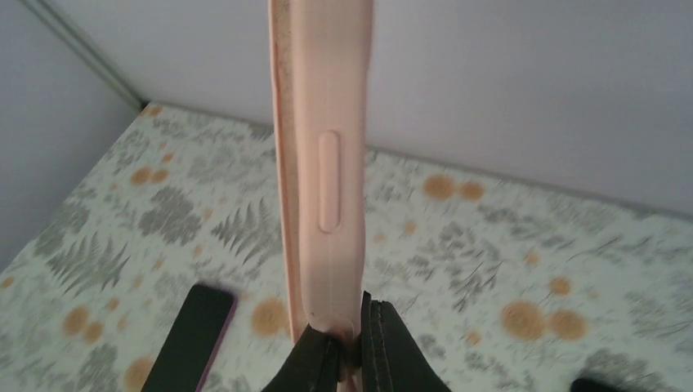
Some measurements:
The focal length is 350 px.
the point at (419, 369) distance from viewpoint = 0.06 m
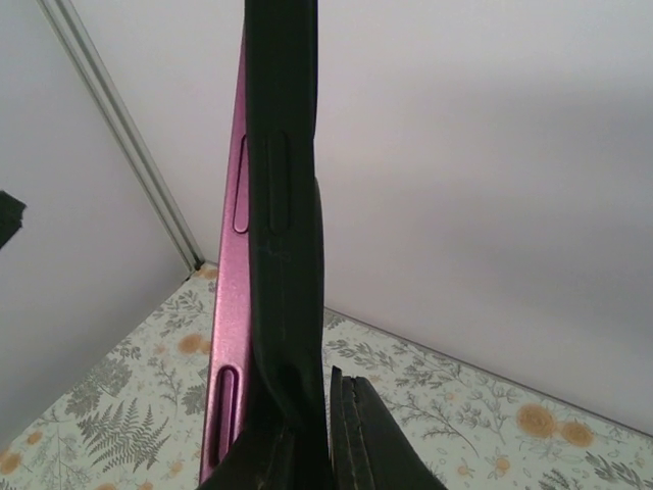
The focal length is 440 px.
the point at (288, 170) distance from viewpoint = 0.07 m
